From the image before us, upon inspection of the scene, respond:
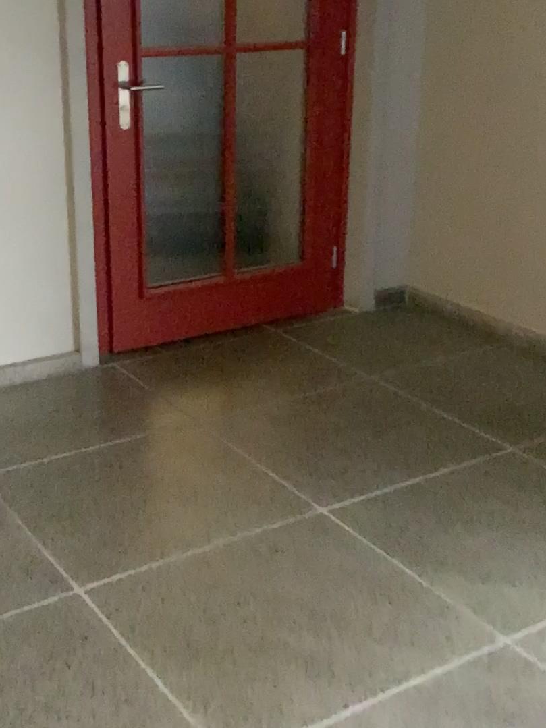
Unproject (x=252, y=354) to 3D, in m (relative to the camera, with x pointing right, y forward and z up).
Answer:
(-0.08, 4.04, 0.04)

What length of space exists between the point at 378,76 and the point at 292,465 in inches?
75.8

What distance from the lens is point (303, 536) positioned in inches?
110

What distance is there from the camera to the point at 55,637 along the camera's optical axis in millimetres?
2365

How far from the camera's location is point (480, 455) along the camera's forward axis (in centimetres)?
327

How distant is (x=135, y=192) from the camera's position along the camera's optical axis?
12.8ft

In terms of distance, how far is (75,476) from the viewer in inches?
122

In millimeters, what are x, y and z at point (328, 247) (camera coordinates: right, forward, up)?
(230, 4429, 483)

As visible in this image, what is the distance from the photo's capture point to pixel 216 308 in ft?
13.8

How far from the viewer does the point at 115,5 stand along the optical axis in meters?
3.57

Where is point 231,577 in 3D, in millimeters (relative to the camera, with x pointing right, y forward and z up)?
(-100, 2616, -519)

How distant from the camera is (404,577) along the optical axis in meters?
2.63

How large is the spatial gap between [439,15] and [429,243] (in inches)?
36.5

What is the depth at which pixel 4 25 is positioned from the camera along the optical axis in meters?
3.34
